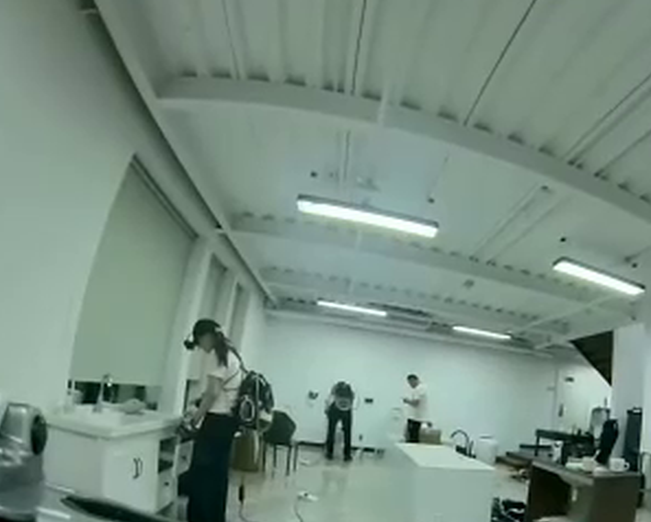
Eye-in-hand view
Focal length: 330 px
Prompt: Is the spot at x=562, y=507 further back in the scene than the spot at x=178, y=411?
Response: no

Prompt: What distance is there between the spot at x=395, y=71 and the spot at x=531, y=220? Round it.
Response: Close to 1.7 m.

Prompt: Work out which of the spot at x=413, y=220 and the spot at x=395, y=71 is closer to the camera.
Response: I'd say the spot at x=395, y=71.

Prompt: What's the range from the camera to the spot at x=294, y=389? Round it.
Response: Maybe 4.6 m.

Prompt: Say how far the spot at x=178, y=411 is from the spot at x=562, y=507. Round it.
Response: 3.7 m

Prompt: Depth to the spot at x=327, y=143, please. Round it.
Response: Roughly 2.5 m.

